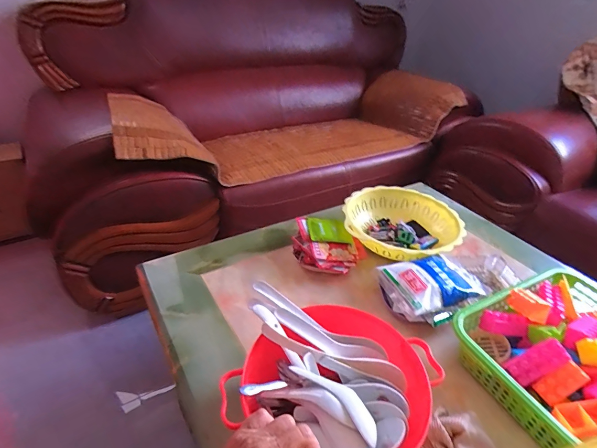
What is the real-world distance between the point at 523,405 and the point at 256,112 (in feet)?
4.816

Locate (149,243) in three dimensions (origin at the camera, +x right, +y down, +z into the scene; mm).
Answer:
(-441, 59, 1048)

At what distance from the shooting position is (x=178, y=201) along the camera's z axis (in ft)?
3.466

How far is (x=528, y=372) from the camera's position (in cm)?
44.4

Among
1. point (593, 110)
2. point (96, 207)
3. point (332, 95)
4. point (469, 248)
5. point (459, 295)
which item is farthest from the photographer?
point (332, 95)

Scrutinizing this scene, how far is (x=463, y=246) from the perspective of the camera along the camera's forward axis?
789 mm

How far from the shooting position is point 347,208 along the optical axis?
78.6 centimetres

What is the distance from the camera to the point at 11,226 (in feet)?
4.465

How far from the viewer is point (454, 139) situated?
140.3cm

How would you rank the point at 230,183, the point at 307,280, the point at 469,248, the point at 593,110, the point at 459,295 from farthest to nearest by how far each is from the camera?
the point at 593,110 → the point at 230,183 → the point at 469,248 → the point at 307,280 → the point at 459,295

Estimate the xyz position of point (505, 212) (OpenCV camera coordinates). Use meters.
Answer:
(0.733, -0.041, 1.232)

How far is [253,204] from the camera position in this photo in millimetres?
1167

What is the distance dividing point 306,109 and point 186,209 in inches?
35.45

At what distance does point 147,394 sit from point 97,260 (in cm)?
45.6

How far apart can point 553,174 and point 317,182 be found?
823 mm

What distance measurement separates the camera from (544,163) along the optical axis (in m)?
1.223

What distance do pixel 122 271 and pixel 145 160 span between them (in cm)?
33.2

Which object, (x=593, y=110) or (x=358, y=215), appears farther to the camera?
(x=593, y=110)

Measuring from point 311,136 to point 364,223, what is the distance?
32.80 inches

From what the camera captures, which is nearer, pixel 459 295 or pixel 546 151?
pixel 459 295

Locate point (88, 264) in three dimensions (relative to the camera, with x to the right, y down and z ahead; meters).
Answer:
(-0.586, 0.113, 0.989)

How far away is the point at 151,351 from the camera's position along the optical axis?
113.7 cm

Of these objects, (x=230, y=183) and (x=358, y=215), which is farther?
(x=230, y=183)
